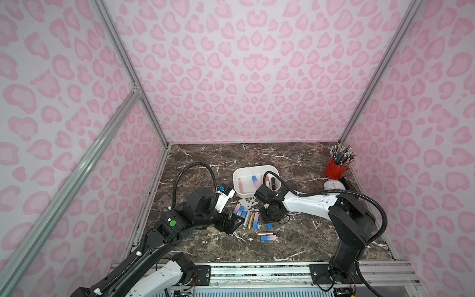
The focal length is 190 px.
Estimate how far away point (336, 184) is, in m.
1.00
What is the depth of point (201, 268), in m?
0.76
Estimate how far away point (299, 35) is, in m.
0.81
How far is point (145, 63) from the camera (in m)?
0.88
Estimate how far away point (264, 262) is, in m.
0.80
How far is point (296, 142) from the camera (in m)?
1.25
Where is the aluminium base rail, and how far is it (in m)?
(381, 275), 0.763 m
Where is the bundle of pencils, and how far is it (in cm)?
(344, 155), 92.2 cm
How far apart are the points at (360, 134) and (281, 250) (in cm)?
80.9
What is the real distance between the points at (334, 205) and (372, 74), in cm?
80.0
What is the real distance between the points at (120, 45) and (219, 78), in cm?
44.3
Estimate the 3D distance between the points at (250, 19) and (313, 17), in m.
0.26
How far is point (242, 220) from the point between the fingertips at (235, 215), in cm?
5.2
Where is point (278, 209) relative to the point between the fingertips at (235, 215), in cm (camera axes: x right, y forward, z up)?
15.4, -4.3, 3.3
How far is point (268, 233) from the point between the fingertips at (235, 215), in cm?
24.2
